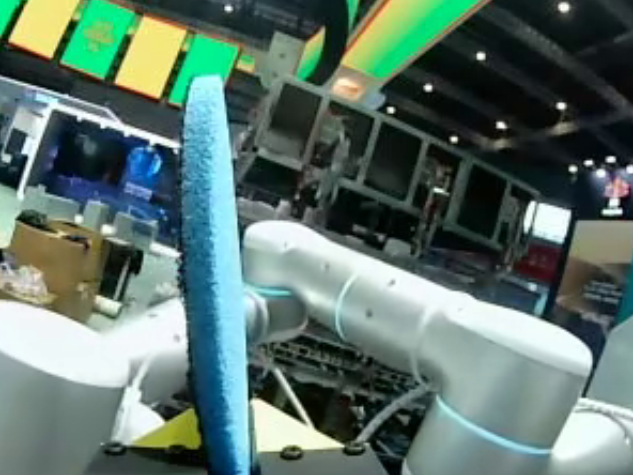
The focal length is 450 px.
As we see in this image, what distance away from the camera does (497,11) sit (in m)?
5.15

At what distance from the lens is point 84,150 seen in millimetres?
5861

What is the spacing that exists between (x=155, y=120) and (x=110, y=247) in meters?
3.35

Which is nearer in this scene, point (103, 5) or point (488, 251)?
point (488, 251)

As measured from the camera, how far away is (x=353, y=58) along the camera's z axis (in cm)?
598.8

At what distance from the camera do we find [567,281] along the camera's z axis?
6452 millimetres

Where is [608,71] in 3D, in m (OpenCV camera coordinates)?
(4.272, -2.317, 5.198)

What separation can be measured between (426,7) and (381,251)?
137.54 inches

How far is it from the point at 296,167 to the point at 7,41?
6057 millimetres

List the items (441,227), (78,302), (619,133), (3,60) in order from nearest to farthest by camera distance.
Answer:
(441,227)
(78,302)
(3,60)
(619,133)

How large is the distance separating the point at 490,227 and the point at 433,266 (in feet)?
1.36

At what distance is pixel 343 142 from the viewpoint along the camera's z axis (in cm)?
231.8

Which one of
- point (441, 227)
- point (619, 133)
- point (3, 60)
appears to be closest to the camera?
point (441, 227)

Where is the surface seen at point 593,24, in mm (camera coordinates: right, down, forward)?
(3684, -2687, 4586)

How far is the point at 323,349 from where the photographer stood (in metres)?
2.49

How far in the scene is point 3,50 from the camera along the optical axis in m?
5.38

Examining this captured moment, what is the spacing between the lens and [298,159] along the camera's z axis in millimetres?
2325

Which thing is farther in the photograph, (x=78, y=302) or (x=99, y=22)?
(x=99, y=22)

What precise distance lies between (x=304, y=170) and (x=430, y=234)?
0.79 meters

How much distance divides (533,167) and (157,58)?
6.55 metres

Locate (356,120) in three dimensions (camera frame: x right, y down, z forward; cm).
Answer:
(21.8, -61.7, 235.7)

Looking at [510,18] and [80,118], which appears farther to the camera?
[80,118]

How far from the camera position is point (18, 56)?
216.50 inches
